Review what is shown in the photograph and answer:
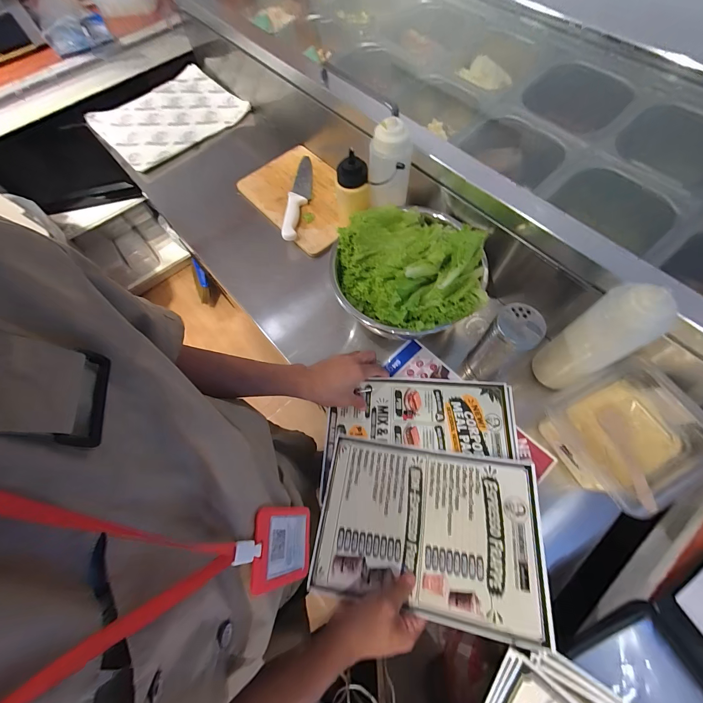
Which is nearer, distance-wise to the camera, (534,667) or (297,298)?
(534,667)

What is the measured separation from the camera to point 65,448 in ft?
0.583

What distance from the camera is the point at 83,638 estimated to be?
16.1 cm

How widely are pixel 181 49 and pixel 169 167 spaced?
55.5 centimetres

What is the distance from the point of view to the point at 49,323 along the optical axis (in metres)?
0.195

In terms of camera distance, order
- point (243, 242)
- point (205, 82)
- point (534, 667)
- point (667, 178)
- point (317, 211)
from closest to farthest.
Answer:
point (534, 667), point (667, 178), point (317, 211), point (205, 82), point (243, 242)

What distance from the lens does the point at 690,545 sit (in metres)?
0.381

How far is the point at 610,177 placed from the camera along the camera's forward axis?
0.480m

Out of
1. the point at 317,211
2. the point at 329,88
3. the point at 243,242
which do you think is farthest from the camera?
the point at 243,242

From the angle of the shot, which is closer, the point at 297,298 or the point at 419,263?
the point at 419,263

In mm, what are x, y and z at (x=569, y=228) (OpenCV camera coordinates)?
(310, -175, 453)

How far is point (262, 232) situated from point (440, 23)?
1.485 metres

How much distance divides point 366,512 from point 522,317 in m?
0.353

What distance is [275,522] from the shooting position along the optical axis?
1.058 ft

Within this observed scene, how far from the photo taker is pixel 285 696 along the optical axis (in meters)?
0.320

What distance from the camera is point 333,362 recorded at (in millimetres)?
491

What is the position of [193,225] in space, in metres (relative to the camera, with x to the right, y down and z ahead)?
(-0.953, -0.758, 1.917)

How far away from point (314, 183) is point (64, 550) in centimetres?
77.6

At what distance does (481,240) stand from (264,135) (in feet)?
2.634

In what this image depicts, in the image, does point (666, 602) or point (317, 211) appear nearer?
point (666, 602)

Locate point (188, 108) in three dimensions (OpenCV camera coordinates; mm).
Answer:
(-463, -692, 909)

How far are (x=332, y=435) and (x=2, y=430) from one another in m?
0.407

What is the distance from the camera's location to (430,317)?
0.470m
